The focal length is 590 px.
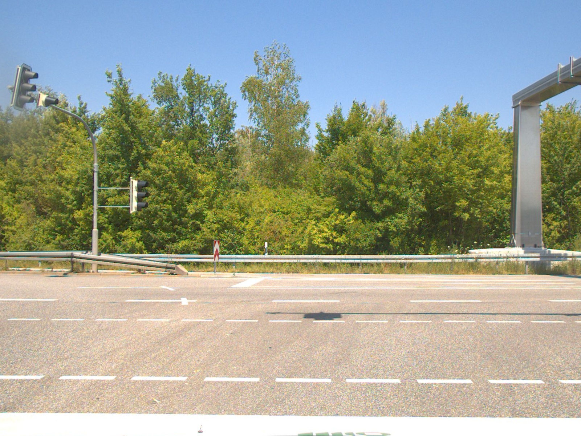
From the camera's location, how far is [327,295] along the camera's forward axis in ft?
44.1

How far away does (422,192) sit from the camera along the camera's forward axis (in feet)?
88.7

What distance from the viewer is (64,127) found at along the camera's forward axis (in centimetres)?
3658

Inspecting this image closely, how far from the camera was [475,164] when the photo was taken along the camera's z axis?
94.6 ft

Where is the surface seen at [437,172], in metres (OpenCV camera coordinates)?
(6.98, -2.05, 27.59)

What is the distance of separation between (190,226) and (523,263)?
53.0ft

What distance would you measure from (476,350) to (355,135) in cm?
2800

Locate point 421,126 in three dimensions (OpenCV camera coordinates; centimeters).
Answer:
(669, -449, 2979)

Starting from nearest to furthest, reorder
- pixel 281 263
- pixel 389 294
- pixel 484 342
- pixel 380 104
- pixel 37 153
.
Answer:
pixel 484 342, pixel 389 294, pixel 281 263, pixel 37 153, pixel 380 104

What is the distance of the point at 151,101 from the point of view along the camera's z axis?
124ft

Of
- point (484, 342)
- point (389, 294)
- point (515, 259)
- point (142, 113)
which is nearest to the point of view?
point (484, 342)

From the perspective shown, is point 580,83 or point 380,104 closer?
point 580,83

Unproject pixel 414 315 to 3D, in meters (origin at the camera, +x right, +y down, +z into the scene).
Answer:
(2.09, 1.56, 9.79)

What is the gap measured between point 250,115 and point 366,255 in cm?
1627

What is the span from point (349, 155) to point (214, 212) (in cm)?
794

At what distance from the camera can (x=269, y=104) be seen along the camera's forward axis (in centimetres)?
3885

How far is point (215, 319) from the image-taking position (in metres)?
9.43

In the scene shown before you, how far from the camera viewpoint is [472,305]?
36.5 ft

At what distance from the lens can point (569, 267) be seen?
25.6m

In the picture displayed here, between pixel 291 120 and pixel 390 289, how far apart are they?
81.3 ft

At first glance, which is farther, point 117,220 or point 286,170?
point 286,170

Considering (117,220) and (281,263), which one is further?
(117,220)

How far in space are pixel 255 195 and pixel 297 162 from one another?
738 cm
